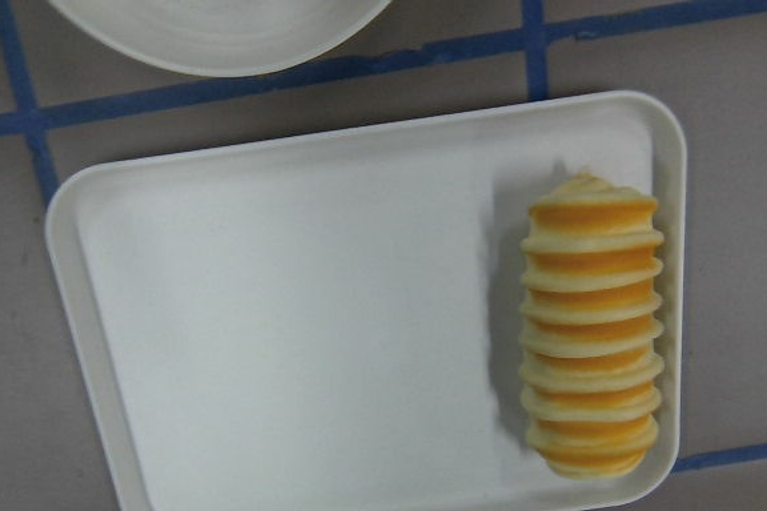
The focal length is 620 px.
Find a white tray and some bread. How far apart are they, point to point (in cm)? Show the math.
White tray: at (293, 346), depth ≈ 32.9 cm
Bread: at (591, 326), depth ≈ 28.5 cm
Gap across the image ≈ 14.2 cm
Depth gap = 32.9 - 28.5 = 4.4 cm
Total distance = sqrt(gap across the image^2 + depth gap^2) = sqrt(14.2^2 + 4.4^2) = 14.9 cm
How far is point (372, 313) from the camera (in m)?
0.324
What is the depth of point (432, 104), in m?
0.296
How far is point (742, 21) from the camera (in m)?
0.287
